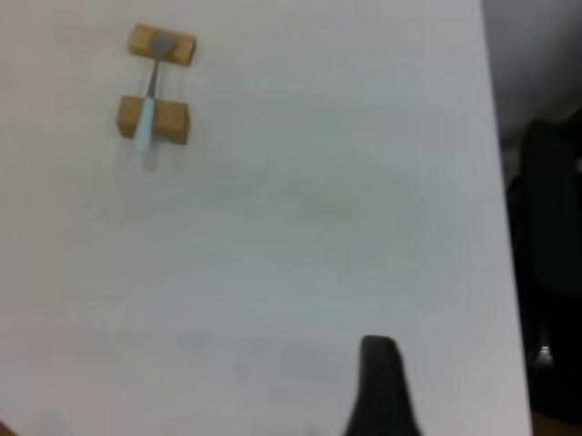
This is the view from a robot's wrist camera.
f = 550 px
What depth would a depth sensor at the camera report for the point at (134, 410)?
41.2 cm

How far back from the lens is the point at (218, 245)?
46.5 cm

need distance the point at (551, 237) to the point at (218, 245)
47.5 cm

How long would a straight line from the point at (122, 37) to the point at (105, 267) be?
22.9 cm

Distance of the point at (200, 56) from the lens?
53.3 cm

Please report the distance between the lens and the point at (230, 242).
46.7 cm

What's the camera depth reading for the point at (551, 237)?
72.2 cm

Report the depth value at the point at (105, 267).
44.8 cm

